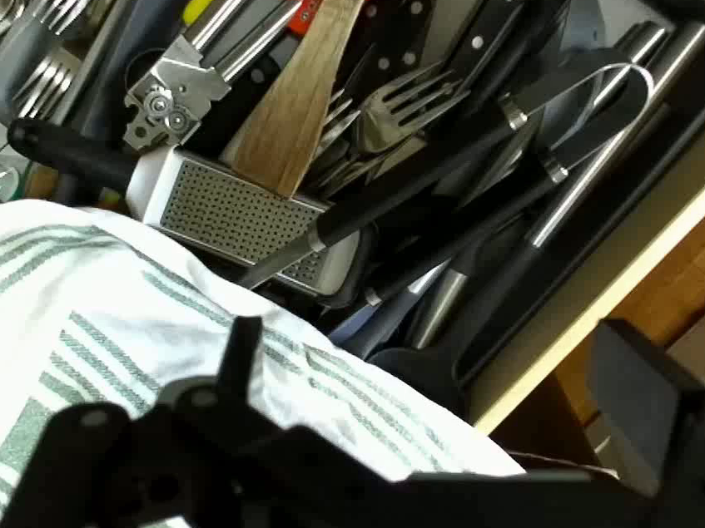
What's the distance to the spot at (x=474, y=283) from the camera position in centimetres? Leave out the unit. 43.7
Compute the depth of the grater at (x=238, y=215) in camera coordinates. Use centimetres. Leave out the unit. 42.9
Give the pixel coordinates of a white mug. no white mug in this image
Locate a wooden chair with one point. not found
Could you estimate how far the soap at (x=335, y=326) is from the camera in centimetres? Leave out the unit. not in the image
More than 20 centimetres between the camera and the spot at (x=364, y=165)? yes
